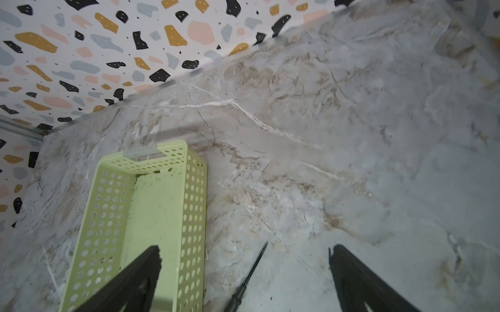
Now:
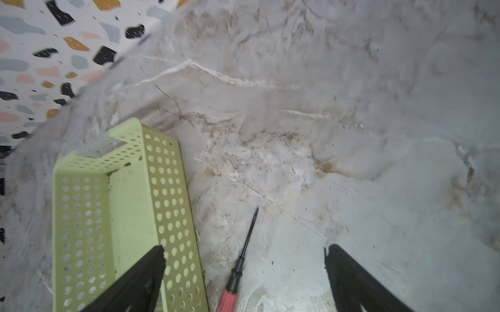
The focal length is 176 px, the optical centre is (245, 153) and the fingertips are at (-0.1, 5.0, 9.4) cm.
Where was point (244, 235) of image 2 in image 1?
[250, 265]
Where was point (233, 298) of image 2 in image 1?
out of view
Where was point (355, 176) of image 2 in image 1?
[358, 237]
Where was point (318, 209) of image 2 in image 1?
[321, 259]
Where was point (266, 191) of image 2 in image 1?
[277, 229]
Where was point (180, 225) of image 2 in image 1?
[195, 240]
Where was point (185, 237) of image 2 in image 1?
[197, 253]
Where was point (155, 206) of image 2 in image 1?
[183, 218]
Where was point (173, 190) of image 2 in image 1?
[196, 207]
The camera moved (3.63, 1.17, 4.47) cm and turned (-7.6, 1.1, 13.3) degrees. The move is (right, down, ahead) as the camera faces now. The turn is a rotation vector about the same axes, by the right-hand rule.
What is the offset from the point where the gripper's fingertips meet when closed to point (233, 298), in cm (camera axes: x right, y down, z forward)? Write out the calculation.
Same point in image 1: out of view, so can't triangulate
Estimated depth ≈ 23.1 cm
Right of the camera ≈ -1.5 cm
Down from the camera ≈ 17.9 cm
From the fingertips = (right, down, depth) − fingertips = (-1.5, 17.9, 23.1) − (-0.1, 5.0, 9.4) = (-1.4, 12.9, 13.7) cm
If I closed now, would that point be between the fingertips? no
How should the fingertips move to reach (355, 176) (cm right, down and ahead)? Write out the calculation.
Same point in image 1: (358, 237)
Lens distortion: small
With the camera's turn undone = (358, 237) rotated by (7.6, -1.1, -13.3) degrees = (361, 184)
Disparity in y = 184 − 176 = 8 px, too small to triangulate
Estimated depth ≈ 21.4 cm
Right of the camera ≈ 13.4 cm
Down from the camera ≈ 2.6 cm
From the fingertips = (right, down, depth) − fingertips = (13.4, 2.6, 21.4) − (-0.1, 5.0, 9.4) = (13.5, -2.4, 12.0) cm
If I closed now, would that point be between the fingertips? no
